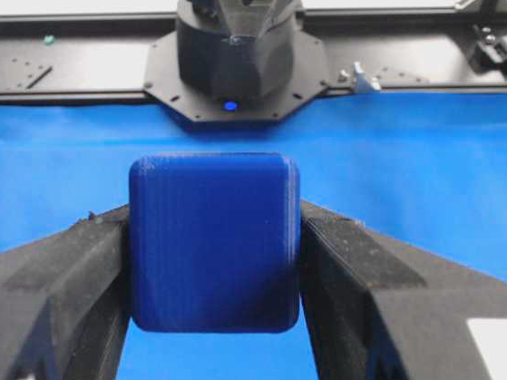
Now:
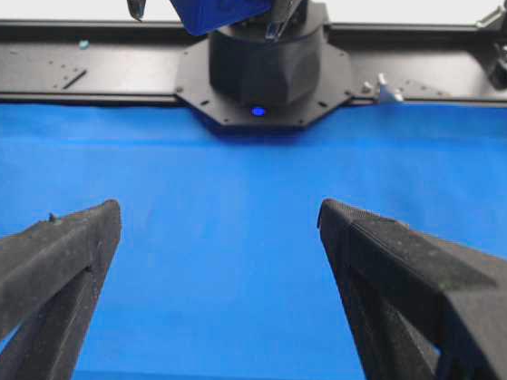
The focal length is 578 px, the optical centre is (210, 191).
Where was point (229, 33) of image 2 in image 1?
[198, 25]
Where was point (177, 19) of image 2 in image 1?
[145, 10]
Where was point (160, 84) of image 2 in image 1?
[129, 80]
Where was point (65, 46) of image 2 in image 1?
[29, 42]
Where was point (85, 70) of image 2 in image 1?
[51, 67]
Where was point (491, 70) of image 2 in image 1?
[470, 53]
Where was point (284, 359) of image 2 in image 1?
[262, 370]
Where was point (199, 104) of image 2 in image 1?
[170, 100]
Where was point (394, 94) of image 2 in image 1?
[372, 83]
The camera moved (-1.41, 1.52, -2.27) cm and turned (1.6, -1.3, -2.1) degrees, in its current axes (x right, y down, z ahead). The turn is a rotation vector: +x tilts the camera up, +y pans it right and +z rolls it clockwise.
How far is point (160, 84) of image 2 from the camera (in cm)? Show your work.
In image 1: (129, 80)
Lens distortion: small
Without the rotation = (129, 80) rotated by (-1.6, 1.3, 2.1) degrees = (146, 94)
Shift in x = 146 - 160 = -14 px
Pixels from centre = 146 - 210 = -64 px
Depth = (focal length * move right - pixels from centre * move ahead) / shift = (578 * (-1.41) - (-64) * (-2.27)) / (-14) = (-814.98 - 145.28) / (-14) = -960.26 / (-14) = 68.6 cm
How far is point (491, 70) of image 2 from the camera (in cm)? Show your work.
In image 1: (470, 53)
Lens distortion: small
Without the rotation = (470, 53) rotated by (-1.6, 1.3, 2.1) degrees = (489, 78)
Shift in y = 78 - 70 = 8 px, too small to triangulate
Depth: about 69.1 cm
